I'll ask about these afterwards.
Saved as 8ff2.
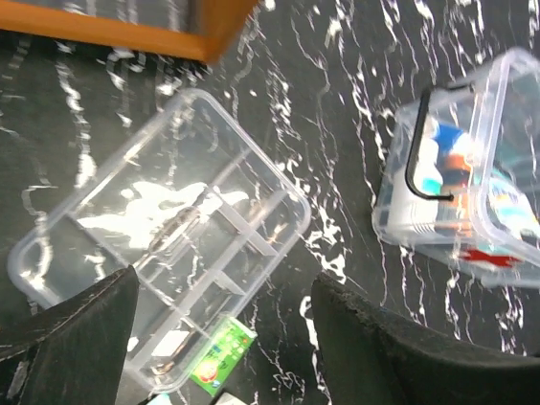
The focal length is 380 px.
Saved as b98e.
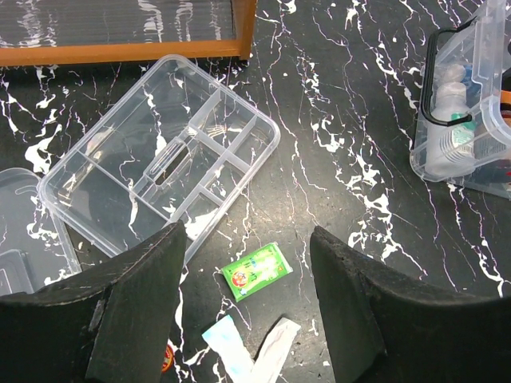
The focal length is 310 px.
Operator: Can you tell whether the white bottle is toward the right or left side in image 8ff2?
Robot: Right
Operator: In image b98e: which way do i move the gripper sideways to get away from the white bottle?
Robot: Left
